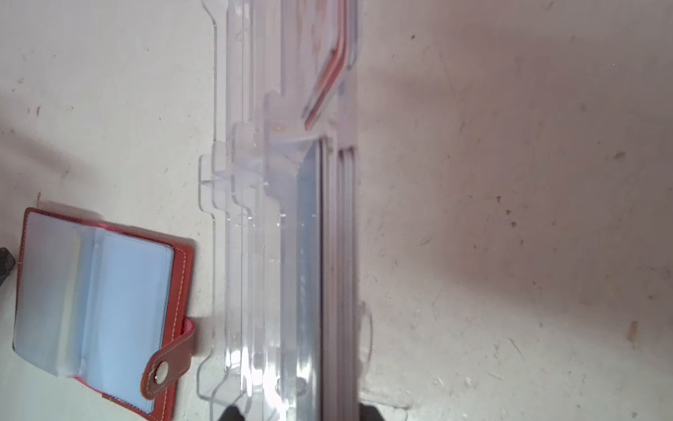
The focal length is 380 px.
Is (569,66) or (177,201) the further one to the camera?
(177,201)

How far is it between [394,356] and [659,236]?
10.9 cm

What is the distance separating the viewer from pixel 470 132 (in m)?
0.173

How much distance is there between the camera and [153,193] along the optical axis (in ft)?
0.753

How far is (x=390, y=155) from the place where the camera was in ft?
0.602

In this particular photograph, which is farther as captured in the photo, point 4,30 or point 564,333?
point 4,30

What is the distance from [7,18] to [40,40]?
0.175 ft

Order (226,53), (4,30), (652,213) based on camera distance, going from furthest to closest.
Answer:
1. (4,30)
2. (226,53)
3. (652,213)

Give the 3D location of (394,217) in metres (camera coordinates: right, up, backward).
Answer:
(0.025, -0.003, -0.182)

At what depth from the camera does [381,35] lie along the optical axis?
0.187m

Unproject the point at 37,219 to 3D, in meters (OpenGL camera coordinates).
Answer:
(-0.218, -0.006, -0.253)

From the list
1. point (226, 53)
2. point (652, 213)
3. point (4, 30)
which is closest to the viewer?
point (652, 213)

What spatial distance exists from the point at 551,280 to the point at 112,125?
0.865 ft

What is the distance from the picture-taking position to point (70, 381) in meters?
0.249

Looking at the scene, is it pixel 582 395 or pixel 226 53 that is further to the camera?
pixel 226 53

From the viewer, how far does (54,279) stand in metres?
0.240

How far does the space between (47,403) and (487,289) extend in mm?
306

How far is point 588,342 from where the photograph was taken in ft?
0.517

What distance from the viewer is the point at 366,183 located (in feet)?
0.612

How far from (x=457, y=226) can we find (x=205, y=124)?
149 millimetres

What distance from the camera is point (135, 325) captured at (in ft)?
0.732

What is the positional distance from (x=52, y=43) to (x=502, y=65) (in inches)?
12.17

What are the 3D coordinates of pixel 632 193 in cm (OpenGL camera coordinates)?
(10.9, 0.6, -15.5)
